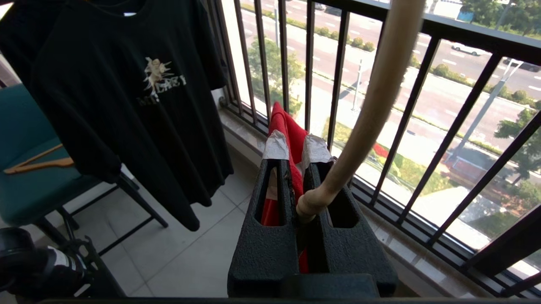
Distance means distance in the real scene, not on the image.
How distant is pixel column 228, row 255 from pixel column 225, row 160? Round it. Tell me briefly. Estimated: 62 centimeters.
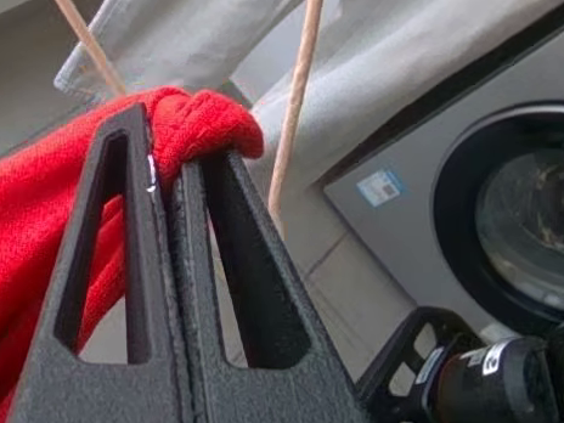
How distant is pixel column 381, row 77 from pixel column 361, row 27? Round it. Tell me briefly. Estimated: 6 centimeters.
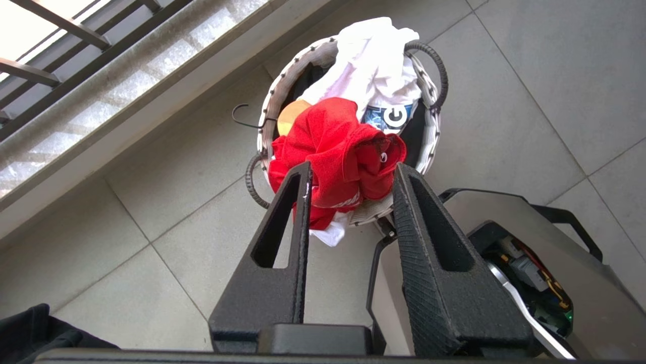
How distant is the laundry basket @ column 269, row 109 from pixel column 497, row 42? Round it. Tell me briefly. Estimated: 76 centimeters.
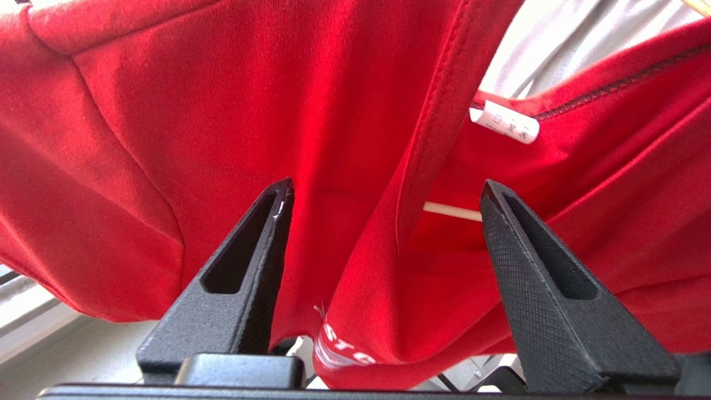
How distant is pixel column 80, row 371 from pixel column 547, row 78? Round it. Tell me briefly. Estimated: 152 centimeters.
